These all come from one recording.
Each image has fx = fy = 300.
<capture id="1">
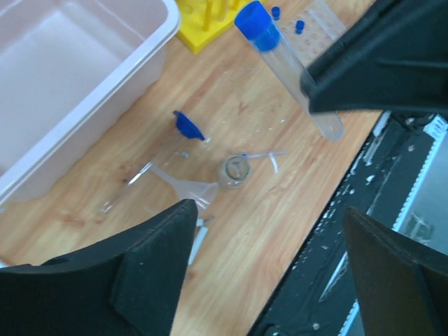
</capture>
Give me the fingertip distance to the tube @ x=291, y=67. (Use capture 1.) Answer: Approximately 0.067 m
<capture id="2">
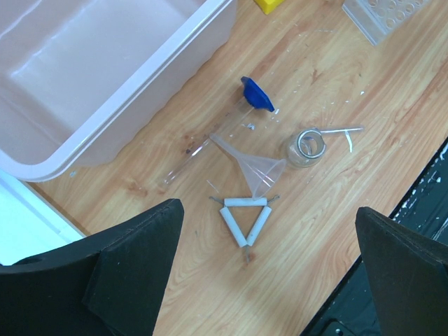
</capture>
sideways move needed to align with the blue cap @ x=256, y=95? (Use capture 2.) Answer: 0.019 m left
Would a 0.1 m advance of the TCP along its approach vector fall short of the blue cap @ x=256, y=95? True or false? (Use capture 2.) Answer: True
